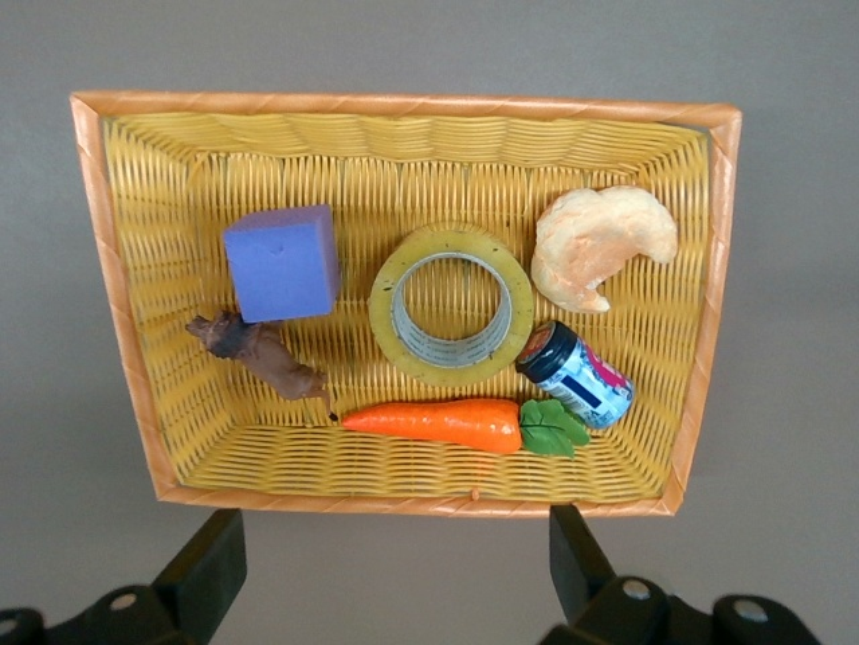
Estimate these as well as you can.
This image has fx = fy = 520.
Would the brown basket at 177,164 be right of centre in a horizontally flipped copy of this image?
yes
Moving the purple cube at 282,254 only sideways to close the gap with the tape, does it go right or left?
right
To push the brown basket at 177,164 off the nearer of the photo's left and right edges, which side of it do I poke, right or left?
right
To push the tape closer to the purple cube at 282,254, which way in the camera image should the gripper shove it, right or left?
left
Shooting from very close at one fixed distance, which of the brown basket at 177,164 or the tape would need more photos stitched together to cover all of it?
the brown basket
